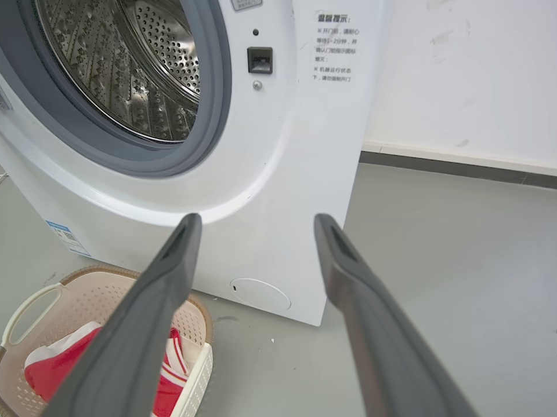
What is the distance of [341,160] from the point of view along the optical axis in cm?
28.2

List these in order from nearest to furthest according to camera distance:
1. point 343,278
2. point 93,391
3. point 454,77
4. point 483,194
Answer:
1. point 93,391
2. point 343,278
3. point 454,77
4. point 483,194

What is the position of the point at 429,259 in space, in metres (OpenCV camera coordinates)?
(0.351, 0.119, 0.692)

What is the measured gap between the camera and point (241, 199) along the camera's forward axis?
1.196 ft

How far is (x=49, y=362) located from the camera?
1.141 ft

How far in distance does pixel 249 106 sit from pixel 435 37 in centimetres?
65.6

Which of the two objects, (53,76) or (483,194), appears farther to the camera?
(483,194)

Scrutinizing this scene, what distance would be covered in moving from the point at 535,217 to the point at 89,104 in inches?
42.15

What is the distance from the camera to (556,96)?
0.703 meters

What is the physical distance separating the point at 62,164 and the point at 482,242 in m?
0.921

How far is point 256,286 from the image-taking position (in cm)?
50.0

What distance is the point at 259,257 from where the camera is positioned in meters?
0.432

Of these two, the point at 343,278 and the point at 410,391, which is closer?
the point at 410,391

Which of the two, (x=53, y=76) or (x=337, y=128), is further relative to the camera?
(x=53, y=76)

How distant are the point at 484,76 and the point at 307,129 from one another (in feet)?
2.317

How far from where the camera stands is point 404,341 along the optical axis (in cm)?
6.8

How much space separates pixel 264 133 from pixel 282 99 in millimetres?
45

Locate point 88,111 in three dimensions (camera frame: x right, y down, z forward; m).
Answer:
(-0.317, -0.163, 0.440)

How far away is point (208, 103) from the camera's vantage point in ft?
0.955

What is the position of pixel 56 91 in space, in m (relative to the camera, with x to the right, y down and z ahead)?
(-0.342, -0.182, 0.398)

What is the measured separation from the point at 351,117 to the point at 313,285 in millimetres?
283

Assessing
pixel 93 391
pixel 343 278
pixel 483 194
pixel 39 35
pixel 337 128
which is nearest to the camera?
pixel 93 391

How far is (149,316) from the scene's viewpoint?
0.066 meters
